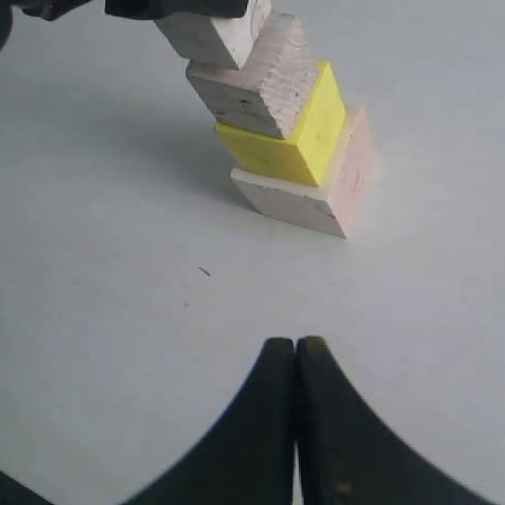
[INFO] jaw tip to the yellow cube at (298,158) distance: 0.218 m
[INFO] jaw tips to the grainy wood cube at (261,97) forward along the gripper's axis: 0.175 m
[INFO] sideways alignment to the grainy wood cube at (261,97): 0.014 m to the left
